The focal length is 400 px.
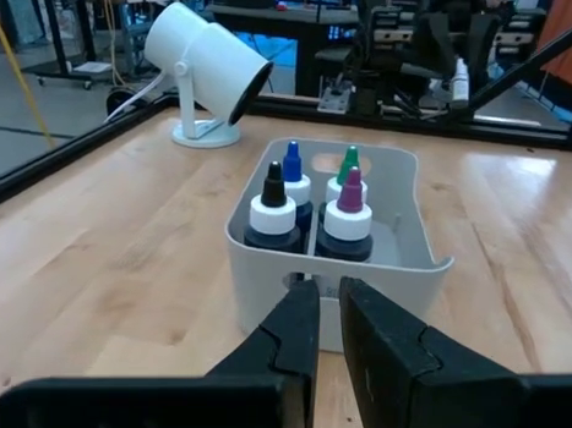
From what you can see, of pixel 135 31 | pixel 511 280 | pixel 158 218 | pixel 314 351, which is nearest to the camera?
pixel 314 351

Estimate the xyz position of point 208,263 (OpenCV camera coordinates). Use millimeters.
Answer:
(-68, 44, 352)

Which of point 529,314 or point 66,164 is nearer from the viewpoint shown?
point 529,314

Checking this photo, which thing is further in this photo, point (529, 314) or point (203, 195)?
point (203, 195)

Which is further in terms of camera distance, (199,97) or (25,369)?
(199,97)

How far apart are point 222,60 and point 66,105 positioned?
3202 millimetres

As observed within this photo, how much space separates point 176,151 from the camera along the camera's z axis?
0.568 metres

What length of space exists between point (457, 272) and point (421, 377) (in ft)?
1.103

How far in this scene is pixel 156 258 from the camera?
35.4 centimetres

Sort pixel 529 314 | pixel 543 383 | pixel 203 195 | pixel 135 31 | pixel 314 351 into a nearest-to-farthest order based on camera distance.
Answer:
pixel 543 383
pixel 314 351
pixel 529 314
pixel 203 195
pixel 135 31

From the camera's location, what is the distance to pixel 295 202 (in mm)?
268

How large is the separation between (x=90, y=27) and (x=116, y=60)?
368 millimetres

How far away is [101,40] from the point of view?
12.366ft

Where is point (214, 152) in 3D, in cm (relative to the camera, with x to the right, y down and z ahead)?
(-10.2, -8.9, 57.3)

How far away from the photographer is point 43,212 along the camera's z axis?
16.04 inches

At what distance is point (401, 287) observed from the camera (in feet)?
0.769

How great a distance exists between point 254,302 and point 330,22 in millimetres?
944

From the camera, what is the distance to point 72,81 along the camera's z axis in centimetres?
377.2

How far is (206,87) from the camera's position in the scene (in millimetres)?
541

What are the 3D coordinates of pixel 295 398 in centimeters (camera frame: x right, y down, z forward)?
(0.1, 2.2, 4.6)

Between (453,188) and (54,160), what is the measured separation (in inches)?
19.99

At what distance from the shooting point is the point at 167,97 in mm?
718
